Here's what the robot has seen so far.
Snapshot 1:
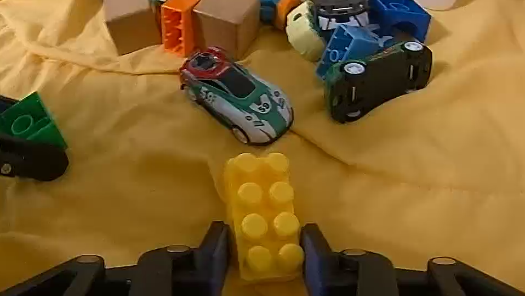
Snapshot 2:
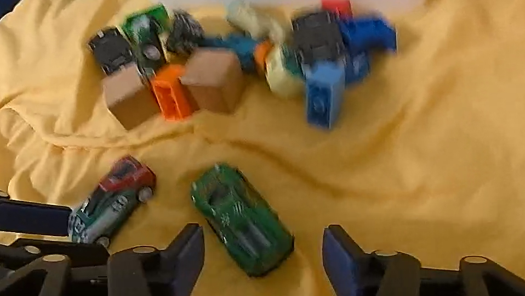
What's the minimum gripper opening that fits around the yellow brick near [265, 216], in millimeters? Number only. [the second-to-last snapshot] 22
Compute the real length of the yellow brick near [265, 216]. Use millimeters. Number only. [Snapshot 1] 45
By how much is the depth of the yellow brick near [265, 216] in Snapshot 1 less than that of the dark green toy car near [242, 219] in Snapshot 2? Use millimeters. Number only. 49
